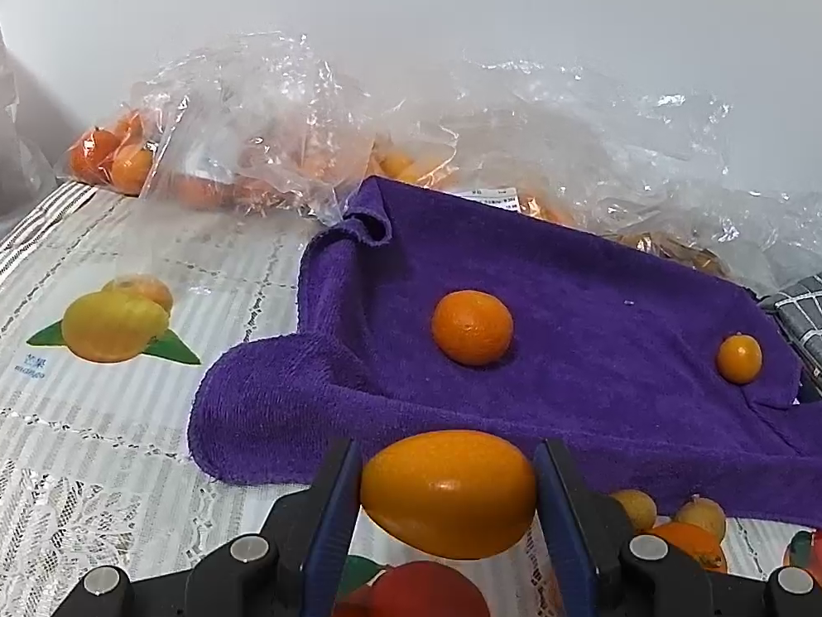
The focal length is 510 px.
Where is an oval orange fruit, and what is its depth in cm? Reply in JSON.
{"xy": [471, 324], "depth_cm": 24.1}
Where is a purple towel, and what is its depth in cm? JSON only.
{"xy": [618, 331], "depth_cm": 32.8}
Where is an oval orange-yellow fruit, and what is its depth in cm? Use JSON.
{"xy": [448, 492], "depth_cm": 10.4}
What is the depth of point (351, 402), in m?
0.17
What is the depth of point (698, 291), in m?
0.38
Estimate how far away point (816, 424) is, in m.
0.28
